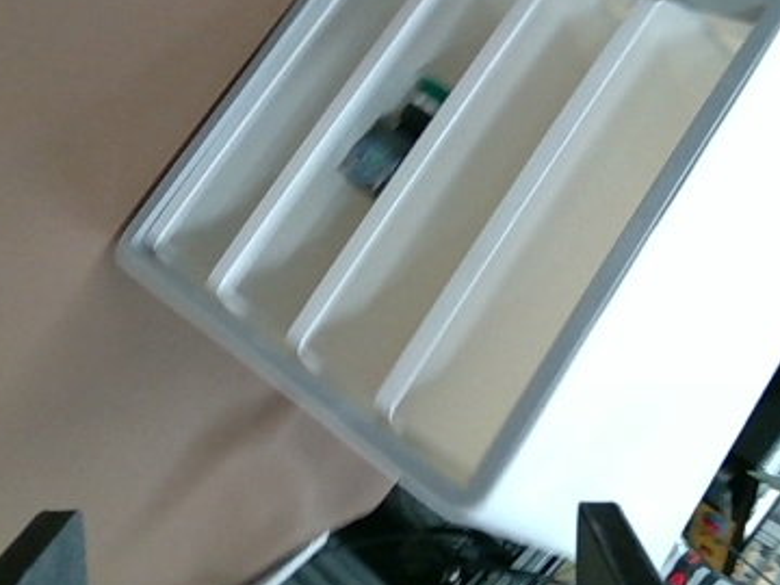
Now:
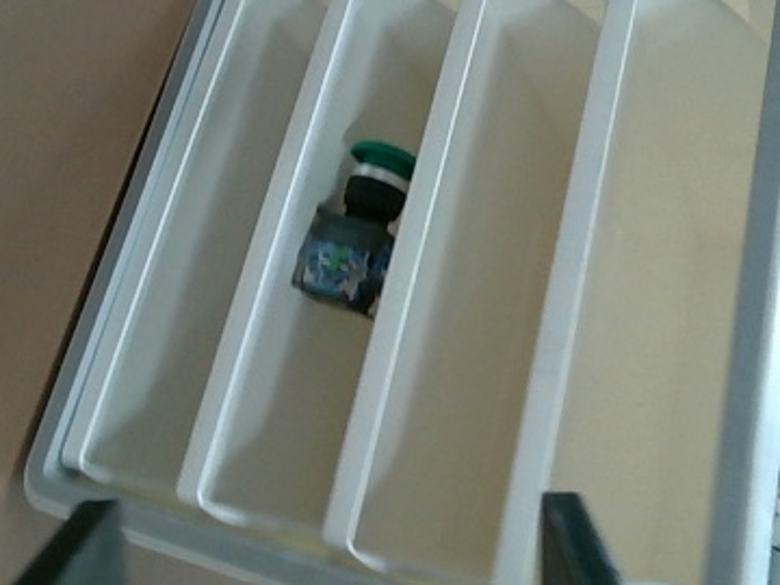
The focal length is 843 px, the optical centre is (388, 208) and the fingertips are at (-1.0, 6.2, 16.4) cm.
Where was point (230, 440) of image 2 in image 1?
[258, 259]
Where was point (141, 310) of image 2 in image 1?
[231, 154]
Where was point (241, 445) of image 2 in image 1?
[267, 267]
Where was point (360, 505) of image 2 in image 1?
[318, 324]
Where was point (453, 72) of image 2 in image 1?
[498, 43]
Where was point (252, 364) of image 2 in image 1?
[290, 211]
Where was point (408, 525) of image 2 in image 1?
[347, 349]
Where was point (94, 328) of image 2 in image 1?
[194, 156]
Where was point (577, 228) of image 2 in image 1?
[525, 186]
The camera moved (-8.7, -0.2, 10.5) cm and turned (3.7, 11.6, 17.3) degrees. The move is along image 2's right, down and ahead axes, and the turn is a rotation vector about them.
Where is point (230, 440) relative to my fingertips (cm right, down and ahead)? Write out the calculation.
In image 1: (258, 259)
Lens distortion: small
Without the rotation = (258, 259) rotated by (-3.7, -11.6, -17.3) degrees = (107, 383)
Parallax in x = 107 − 230 = -123 px
Pixels from centre = 107 − 388 = -281 px
Depth = (focal length × move right − pixels from centre × move ahead) / parallax = (843 × (-8.7) − (-281) × 10.5) / (-123) = (-7334.1 − (-2950.5)) / (-123) = -4383.6 / (-123) = 35.6 cm
Right of the camera = (x − centre x) × depth / focal length = (230 − 388) × 35.6 / 843 = -6.7 cm
Down from the camera = (y − centre y) × depth / focal length = (440 − 208) × 35.6 / 843 = 9.8 cm
Offset = (right, down, depth) − fingertips = (-6.7, 9.8, 35.6) − (-1.0, 6.2, 16.4) = (-5.7, 3.6, 19.2) cm
Between the fingers? no
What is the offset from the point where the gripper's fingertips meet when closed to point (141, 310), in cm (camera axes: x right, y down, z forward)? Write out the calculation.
In image 1: (231, 154)
Lens distortion: small
Without the rotation = (231, 154) rotated by (-3.7, -11.6, -17.3) degrees = (46, 285)
Parallax in x = 46 − 141 = -95 px
Pixels from centre = 46 − 388 = -342 px
Depth = (focal length × move right − pixels from centre × move ahead) / parallax = (843 × (-8.7) − (-342) × 10.5) / (-95) = (-7334.1 − (-3591)) / (-95) = -3743.1 / (-95) = 39.4 cm
Right of the camera = (x − centre x) × depth / focal length = (141 − 388) × 39.4 / 843 = -11.5 cm
Down from the camera = (y − centre y) × depth / focal length = (310 − 208) × 39.4 / 843 = 4.8 cm
Offset = (right, down, depth) − fingertips = (-11.5, 4.8, 39.4) − (-1.0, 6.2, 16.4) = (-10.5, -1.4, 23.0) cm
Between the fingers? no
